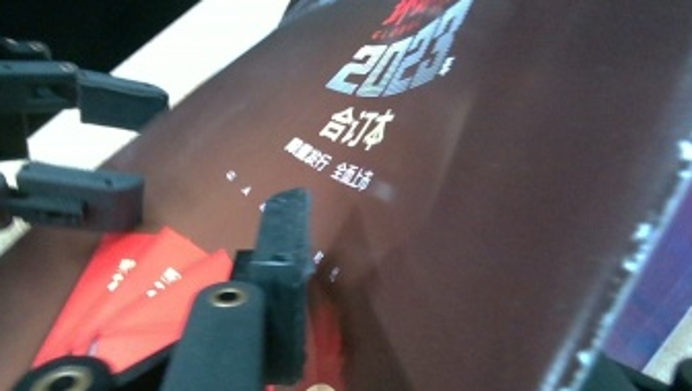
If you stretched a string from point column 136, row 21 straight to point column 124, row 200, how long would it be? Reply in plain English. The real-world distance between point column 136, row 21 and point column 124, row 200 is approximately 1182mm.
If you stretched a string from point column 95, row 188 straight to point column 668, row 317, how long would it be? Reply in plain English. The real-world distance between point column 95, row 188 and point column 668, row 317 is approximately 163mm.
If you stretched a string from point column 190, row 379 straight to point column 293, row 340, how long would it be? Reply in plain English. The real-world distance between point column 190, row 379 and point column 293, row 340 is approximately 30mm.
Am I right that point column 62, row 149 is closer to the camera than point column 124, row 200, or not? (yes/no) No.
